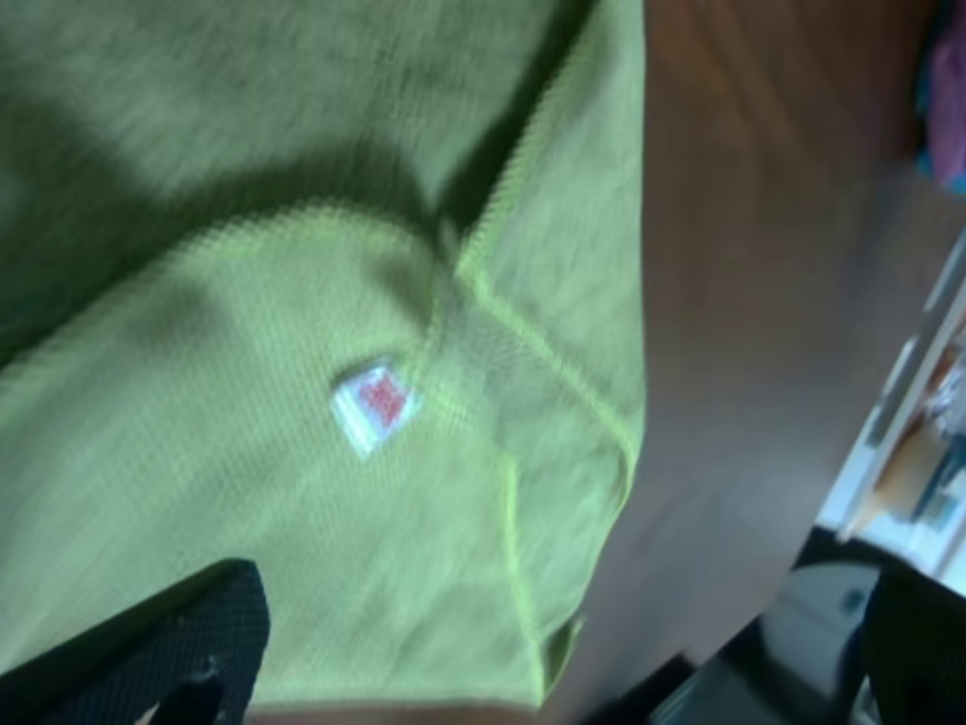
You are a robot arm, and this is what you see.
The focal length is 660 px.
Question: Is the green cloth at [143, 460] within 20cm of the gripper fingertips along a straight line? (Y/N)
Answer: Y

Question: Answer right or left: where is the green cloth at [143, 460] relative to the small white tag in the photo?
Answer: left

